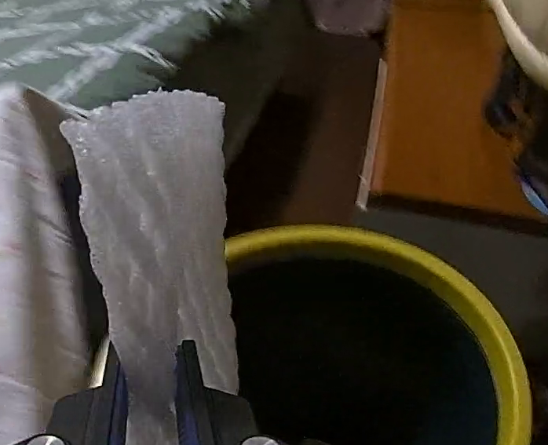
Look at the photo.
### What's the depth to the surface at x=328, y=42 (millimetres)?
2746 mm

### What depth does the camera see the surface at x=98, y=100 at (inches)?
31.7 in

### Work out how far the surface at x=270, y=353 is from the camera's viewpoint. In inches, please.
14.0 in

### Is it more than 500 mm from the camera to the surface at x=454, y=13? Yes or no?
yes

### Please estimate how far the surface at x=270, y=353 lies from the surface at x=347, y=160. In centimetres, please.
151.0 cm

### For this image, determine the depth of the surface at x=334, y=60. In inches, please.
99.4 in

